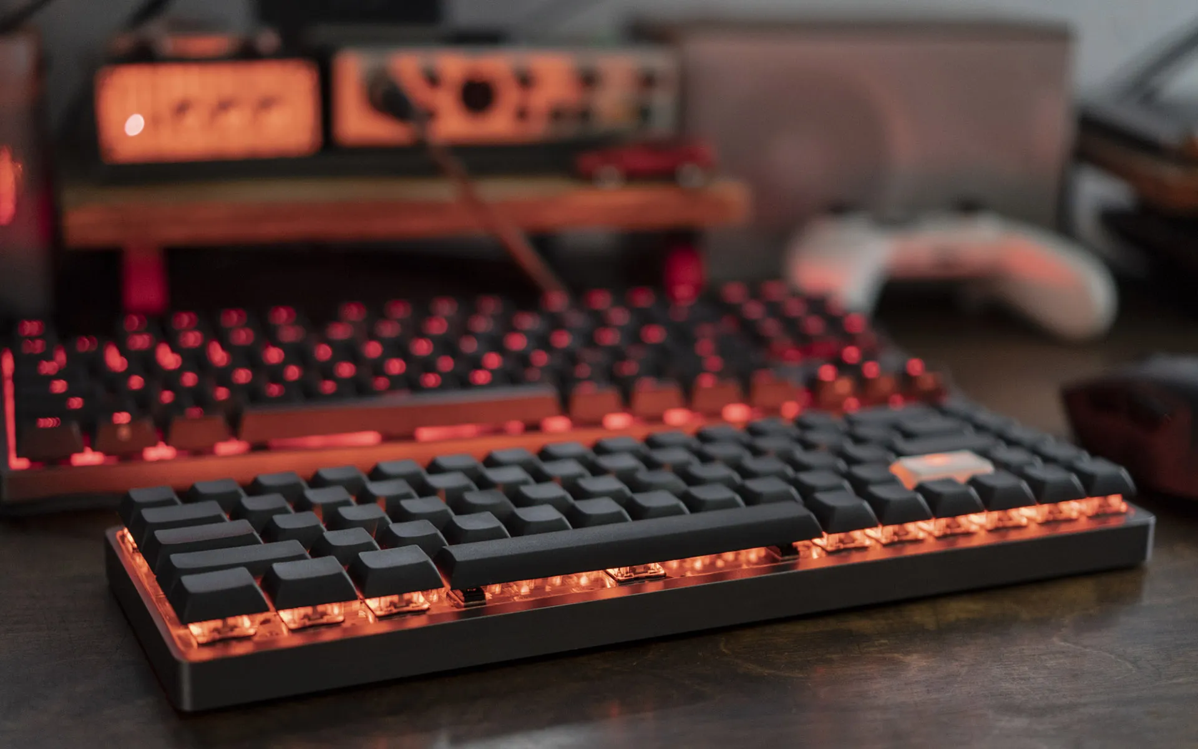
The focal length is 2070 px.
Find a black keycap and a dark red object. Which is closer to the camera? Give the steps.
Black keycap: at (624, 544), depth ≈ 61.0 cm
Dark red object: at (649, 162), depth ≈ 94.5 cm
Depths: 61.0 < 94.5
Closer to the camera: black keycap
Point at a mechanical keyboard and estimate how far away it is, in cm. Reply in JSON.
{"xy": [594, 543], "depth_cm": 60.8}
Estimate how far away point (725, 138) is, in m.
1.012
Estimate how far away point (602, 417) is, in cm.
74.6
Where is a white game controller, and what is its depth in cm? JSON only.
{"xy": [958, 255], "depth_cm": 96.5}
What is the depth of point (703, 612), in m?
0.613
